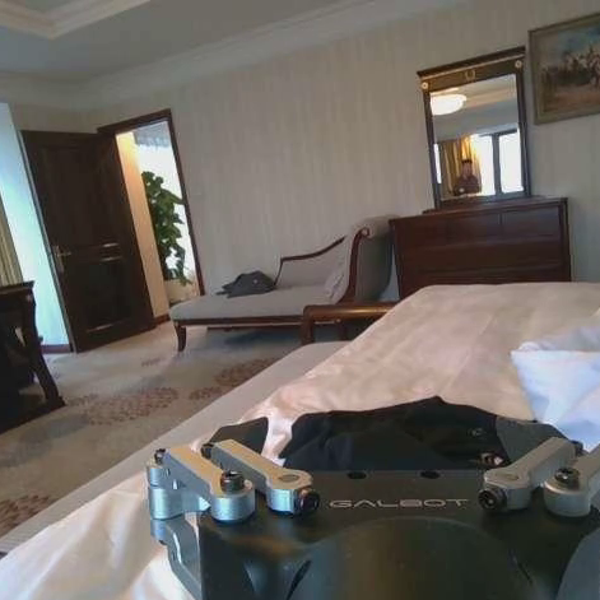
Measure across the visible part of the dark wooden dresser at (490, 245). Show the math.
Actual size ≈ 107.7 cm
Edge pixels: (395, 255), (569, 237)
Apparent size = √((569 - 395)² + (255 - 237)²) = 175 px
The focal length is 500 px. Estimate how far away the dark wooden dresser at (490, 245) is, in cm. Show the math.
Distance from the camera = focal length × actual size / apparent size = 500 × 107.7 / 175 = 307.7 cm
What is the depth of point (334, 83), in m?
3.688
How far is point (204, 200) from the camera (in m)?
4.333
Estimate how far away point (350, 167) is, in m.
3.785
